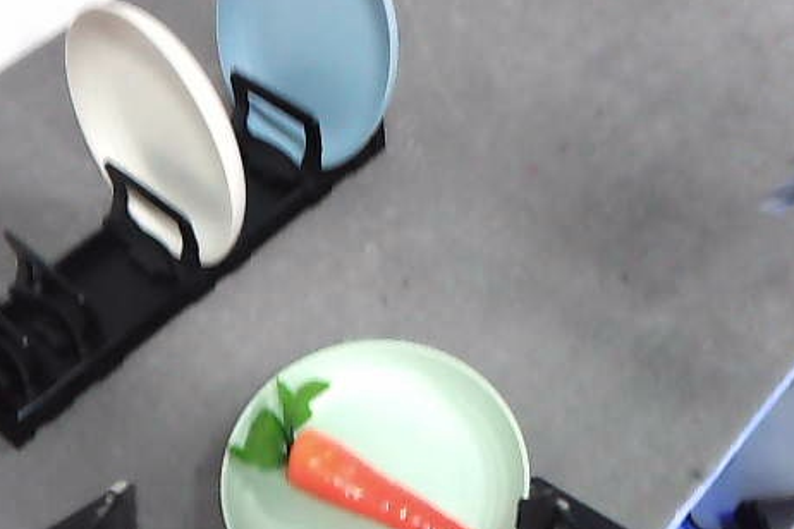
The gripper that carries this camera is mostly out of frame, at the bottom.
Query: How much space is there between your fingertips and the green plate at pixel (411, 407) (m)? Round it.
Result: 0.43 metres
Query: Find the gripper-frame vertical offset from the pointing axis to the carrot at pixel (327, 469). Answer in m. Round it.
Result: down 0.18 metres
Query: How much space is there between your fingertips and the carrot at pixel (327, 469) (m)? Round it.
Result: 0.38 metres
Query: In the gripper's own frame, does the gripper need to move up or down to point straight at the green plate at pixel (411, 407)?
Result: down
